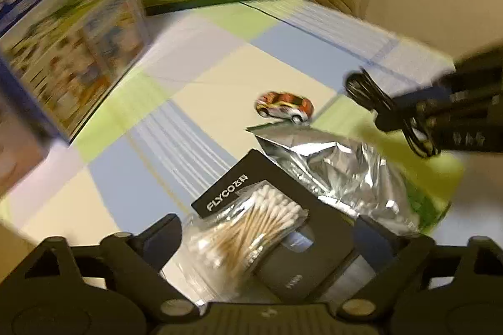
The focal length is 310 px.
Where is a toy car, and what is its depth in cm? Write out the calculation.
Position in the image: (273, 103)
Endpoints: (256, 101), (313, 111)
Size in pixels = sqrt((313 - 256)**2 + (111 - 101)**2) = 58 px
True size ~ 6.6 cm
Distance = focal length * true size / size in pixels = 310 * 6.6 / 58 = 35.3 cm
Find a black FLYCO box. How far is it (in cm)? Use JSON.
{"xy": [298, 269], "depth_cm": 20.8}
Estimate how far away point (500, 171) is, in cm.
26.8
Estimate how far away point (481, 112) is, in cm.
13.7
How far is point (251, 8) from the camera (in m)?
0.516
